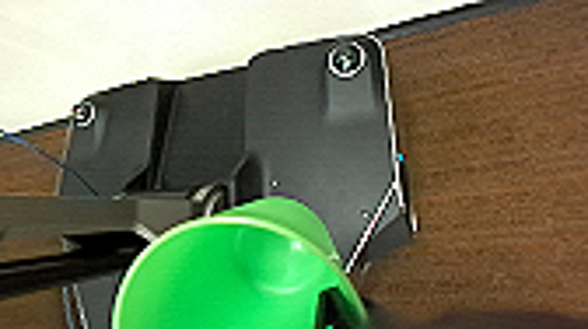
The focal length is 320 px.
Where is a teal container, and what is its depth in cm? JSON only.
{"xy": [236, 271], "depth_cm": 17.8}
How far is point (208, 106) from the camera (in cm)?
60.3
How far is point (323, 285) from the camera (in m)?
0.168
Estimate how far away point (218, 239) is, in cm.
16.7
